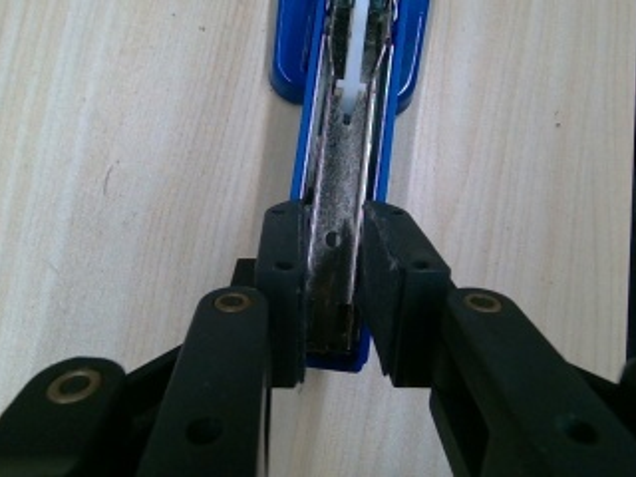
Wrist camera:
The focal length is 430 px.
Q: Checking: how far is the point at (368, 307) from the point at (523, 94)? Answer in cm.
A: 11.4 cm
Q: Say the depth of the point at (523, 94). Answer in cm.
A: 16.0 cm
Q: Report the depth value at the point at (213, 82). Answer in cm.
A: 14.7 cm
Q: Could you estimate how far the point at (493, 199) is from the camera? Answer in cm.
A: 15.1 cm
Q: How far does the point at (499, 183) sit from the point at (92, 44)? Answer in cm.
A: 14.9 cm
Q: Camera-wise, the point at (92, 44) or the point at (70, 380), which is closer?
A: The point at (70, 380)
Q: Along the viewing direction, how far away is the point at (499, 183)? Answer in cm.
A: 15.3 cm
